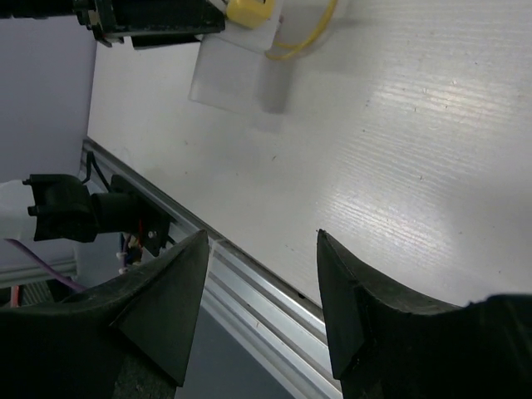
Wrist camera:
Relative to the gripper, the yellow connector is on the left.
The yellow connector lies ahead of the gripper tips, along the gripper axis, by 0.19 meters.
